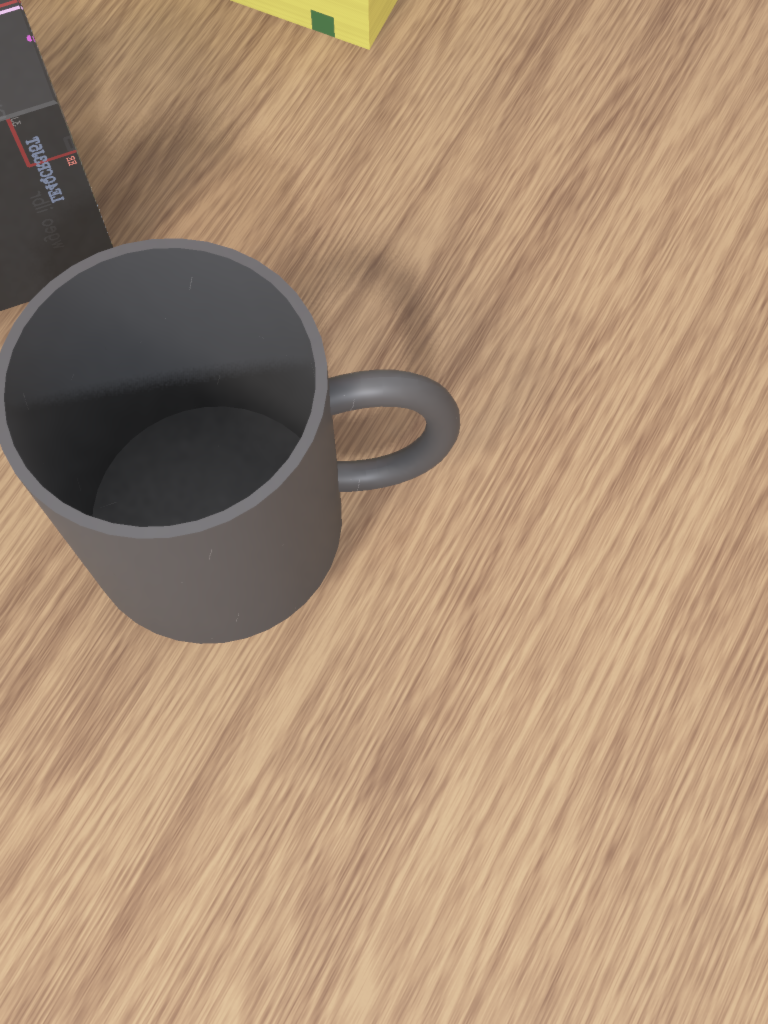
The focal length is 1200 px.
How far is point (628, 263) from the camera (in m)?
0.430
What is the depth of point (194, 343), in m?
0.365
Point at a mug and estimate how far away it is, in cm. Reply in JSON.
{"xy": [193, 431], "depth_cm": 40.3}
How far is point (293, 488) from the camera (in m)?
0.302
